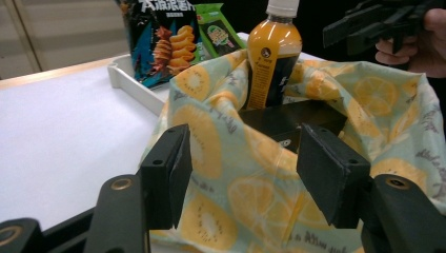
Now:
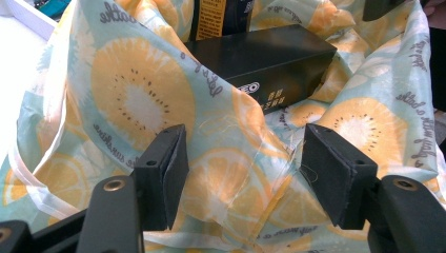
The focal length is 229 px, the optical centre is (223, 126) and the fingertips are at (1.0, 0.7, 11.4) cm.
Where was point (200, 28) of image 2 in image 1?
[250, 101]
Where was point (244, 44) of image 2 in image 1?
[279, 113]
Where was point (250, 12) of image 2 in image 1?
[284, 91]
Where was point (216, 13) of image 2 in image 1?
[262, 92]
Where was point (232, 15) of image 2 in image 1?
[273, 93]
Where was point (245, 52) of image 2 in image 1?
[280, 119]
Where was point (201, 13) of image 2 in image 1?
[252, 91]
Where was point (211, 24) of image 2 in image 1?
[258, 99]
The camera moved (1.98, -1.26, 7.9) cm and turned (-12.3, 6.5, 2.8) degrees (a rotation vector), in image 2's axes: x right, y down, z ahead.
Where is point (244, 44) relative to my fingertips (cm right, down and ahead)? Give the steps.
Same point in image 1: (279, 113)
Lens distortion: small, but the point shifts too little to triangulate reliably
Depth ≈ 17.7 cm
Right of the camera = (x − centre x) × depth / focal length = (244 − 223) × 17.7 / 229 = 1.6 cm
Down from the camera = (y − centre y) × depth / focal length = (44 − 126) × 17.7 / 229 = -6.3 cm
From the fingertips = (right, down, depth) − fingertips = (1.6, -6.3, 17.7) − (1.0, 0.7, 11.4) = (0.6, -7.0, 6.3) cm
If I closed now, would that point be between the fingertips? no
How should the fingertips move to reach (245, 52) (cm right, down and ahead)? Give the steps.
Same point in image 1: (280, 119)
Lens distortion: small, but the point shifts too little to triangulate reliably
Depth ≈ 17.0 cm
Right of the camera = (x − centre x) × depth / focal length = (245 − 223) × 17.0 / 229 = 1.6 cm
Down from the camera = (y − centre y) × depth / focal length = (52 − 126) × 17.0 / 229 = -5.5 cm
From the fingertips = (right, down, depth) − fingertips = (1.6, -5.5, 17.0) − (1.0, 0.7, 11.4) = (0.6, -6.2, 5.6) cm
If I closed now, would that point be between the fingertips? no
